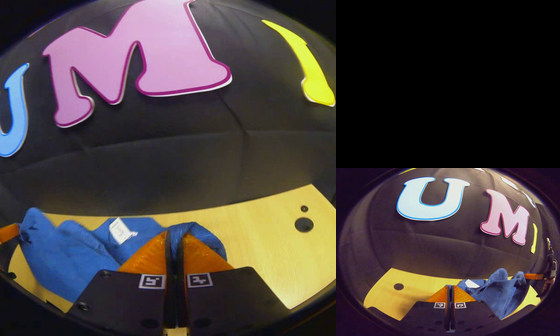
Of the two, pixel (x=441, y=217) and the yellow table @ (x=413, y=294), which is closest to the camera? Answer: Pixel (x=441, y=217).
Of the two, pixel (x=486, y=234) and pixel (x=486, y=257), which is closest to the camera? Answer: Pixel (x=486, y=234).
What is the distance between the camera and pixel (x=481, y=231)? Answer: 26.9 cm.
